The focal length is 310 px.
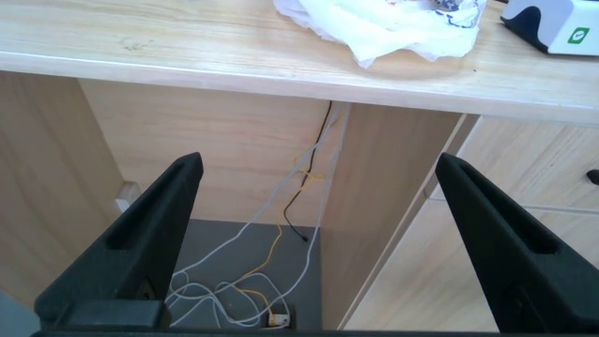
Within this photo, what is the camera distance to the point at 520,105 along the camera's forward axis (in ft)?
0.93

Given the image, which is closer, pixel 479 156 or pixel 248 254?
pixel 479 156

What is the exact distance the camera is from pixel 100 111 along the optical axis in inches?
35.54

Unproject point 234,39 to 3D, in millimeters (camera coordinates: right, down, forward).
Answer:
(-67, -131, 320)

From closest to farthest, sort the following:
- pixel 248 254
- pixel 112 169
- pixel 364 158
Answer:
pixel 364 158, pixel 112 169, pixel 248 254

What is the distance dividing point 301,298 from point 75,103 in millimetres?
920

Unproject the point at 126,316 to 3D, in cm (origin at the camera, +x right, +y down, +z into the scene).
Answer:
(-3.6, 3.1, 6.3)

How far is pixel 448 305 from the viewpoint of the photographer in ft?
2.05

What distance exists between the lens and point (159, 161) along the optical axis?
104.2 centimetres

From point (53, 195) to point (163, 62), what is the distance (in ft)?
2.41

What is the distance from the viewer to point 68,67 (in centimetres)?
26.1

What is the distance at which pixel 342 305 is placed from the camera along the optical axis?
782 millimetres

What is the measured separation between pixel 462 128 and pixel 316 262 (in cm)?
94.4

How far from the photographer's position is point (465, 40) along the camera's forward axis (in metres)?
0.32

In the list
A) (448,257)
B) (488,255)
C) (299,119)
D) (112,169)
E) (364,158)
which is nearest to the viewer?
(488,255)

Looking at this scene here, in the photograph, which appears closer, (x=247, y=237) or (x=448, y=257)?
(x=448, y=257)

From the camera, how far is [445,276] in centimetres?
53.4

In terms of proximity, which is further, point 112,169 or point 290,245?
point 290,245

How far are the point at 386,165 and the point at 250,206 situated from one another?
29.41 inches

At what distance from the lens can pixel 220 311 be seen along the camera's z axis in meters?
1.04

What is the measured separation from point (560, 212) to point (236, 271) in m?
0.98

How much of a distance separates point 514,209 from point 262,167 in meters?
0.96

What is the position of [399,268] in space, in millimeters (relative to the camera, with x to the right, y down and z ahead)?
(168, 170, 519)
